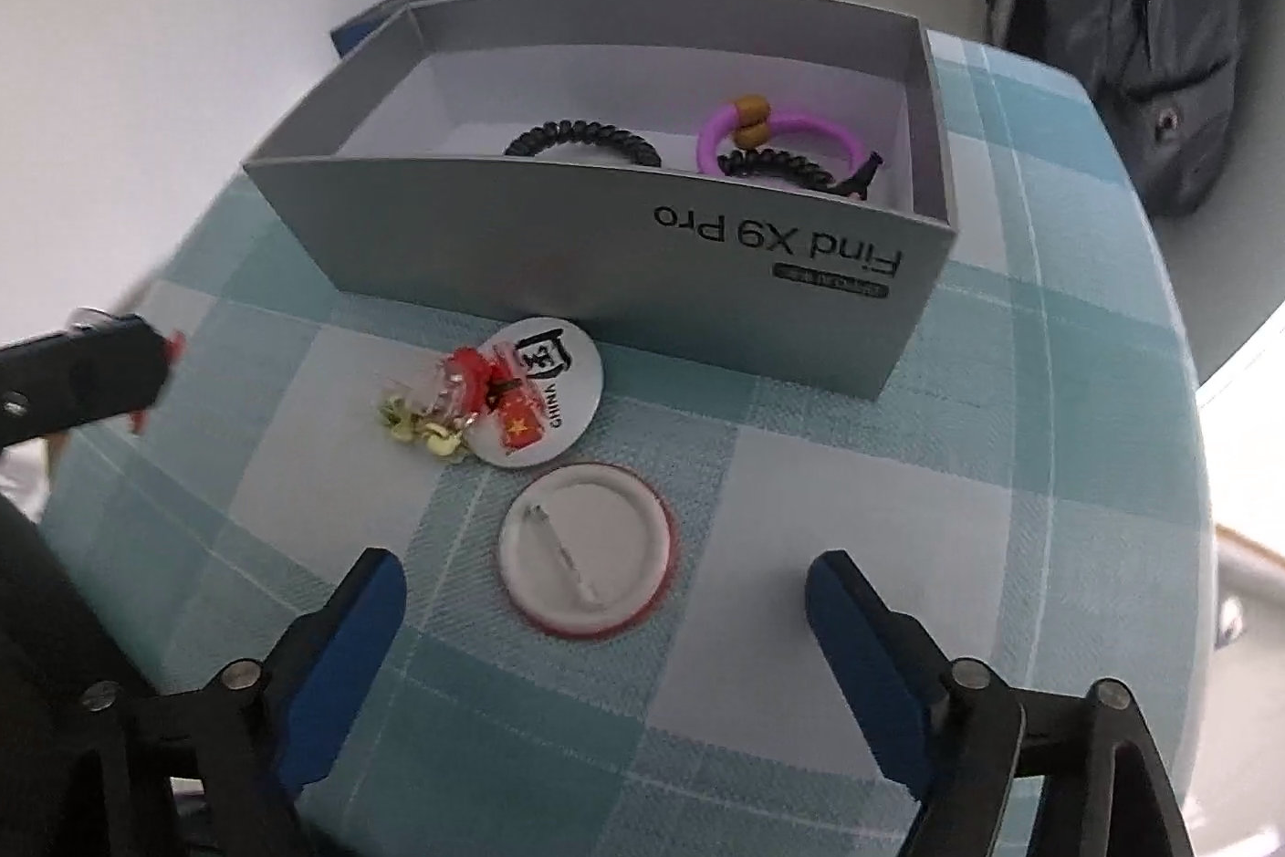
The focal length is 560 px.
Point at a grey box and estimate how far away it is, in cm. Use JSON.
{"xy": [388, 172], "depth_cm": 11.6}
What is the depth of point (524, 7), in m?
0.160
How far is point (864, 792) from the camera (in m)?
0.090
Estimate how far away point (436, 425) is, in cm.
13.6
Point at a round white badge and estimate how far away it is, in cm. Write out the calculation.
Location: (585, 551)
Opposite edges: (498, 551), (673, 551)
Size in the image = 673 - 498 = 175 px
Real size: about 4.1 cm
Distance = focal length * real size / size in the image = 560 * 4.1 / 175 = 13.1 cm
